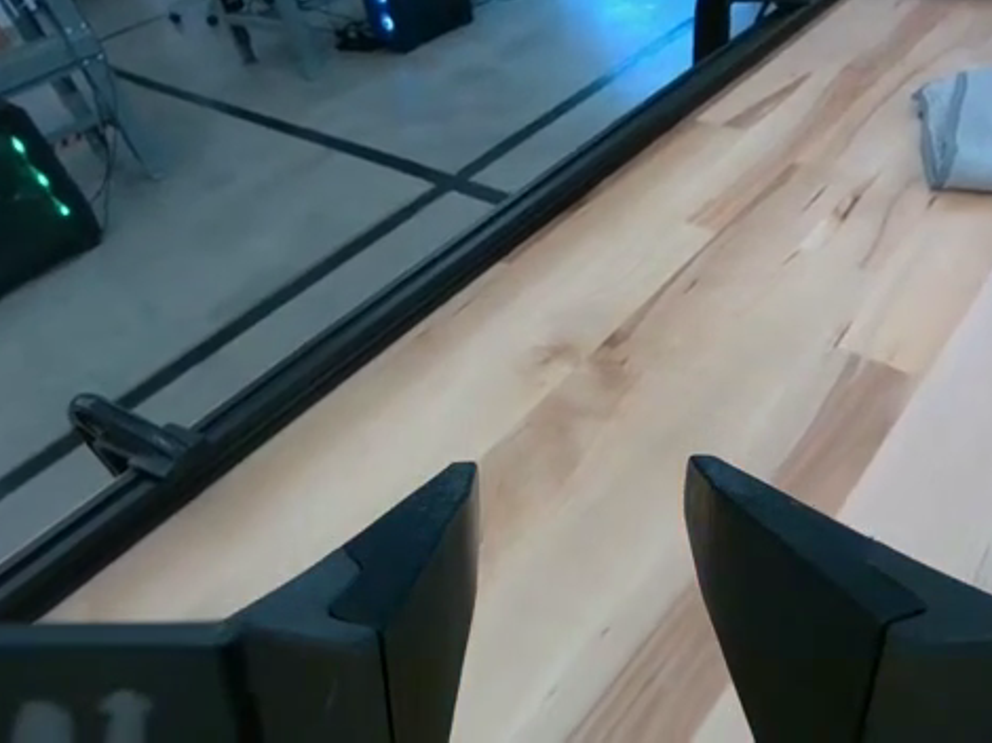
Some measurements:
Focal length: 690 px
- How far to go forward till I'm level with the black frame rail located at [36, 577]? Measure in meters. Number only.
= 0.132
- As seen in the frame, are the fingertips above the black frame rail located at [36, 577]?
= yes
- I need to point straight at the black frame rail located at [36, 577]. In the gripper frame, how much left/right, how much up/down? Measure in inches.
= left: 8.1; down: 4.6
